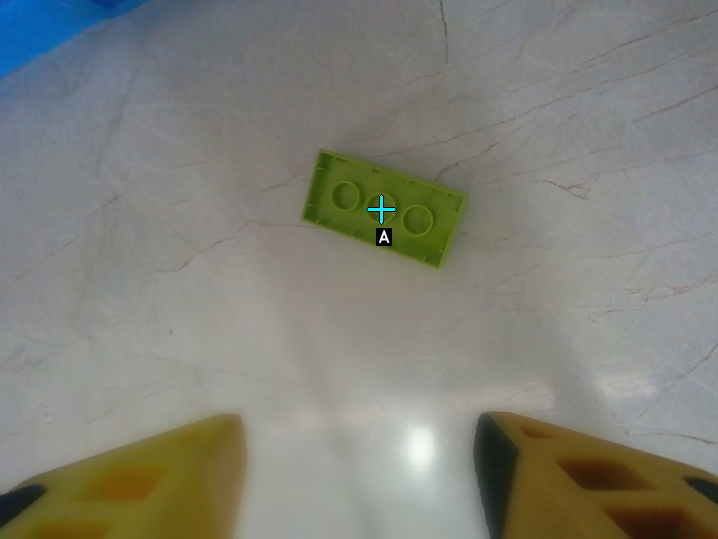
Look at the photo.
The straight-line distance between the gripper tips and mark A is 11.2 centimetres.
